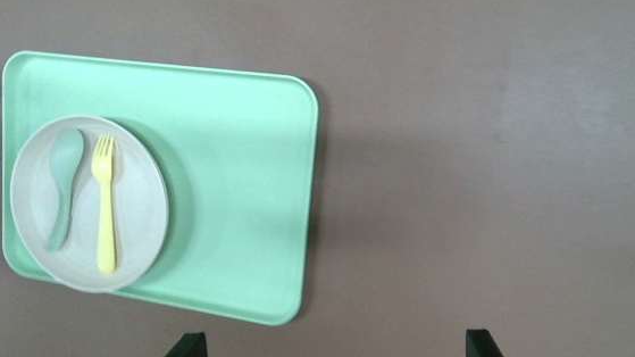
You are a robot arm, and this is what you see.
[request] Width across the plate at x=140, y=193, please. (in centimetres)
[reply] 18.4 centimetres
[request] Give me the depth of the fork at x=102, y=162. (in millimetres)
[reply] 480 millimetres
